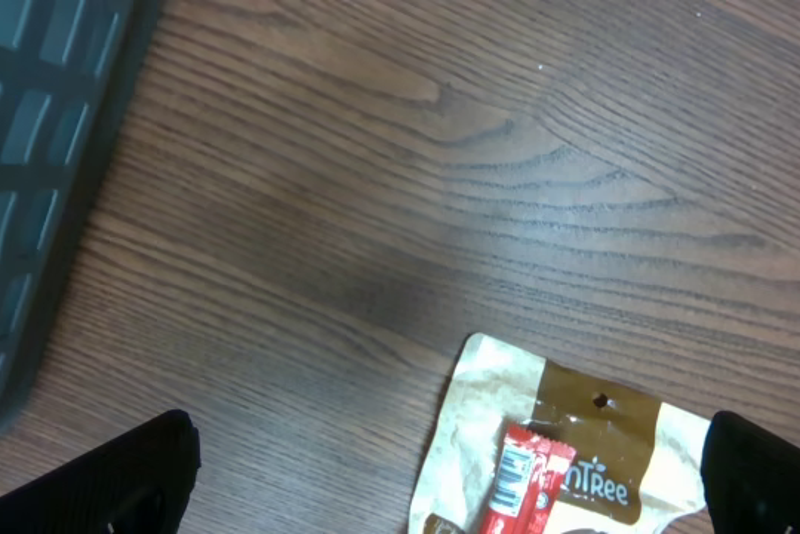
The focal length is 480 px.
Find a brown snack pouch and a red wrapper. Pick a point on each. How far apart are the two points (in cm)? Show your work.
Brown snack pouch: pixel (630, 488), depth ≈ 24.7 cm
Red wrapper: pixel (528, 481), depth ≈ 22.8 cm
Gap in the image plane ≈ 5.7 cm
Depth gap = 24.7 - 22.8 = 1.9 cm
Straight-line distance = sqrt(gap in the image plane^2 + depth gap^2) = sqrt(5.7^2 + 1.9^2) = 6.0 cm
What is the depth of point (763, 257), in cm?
25.2
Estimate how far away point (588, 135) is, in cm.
23.9
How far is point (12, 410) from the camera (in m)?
0.233
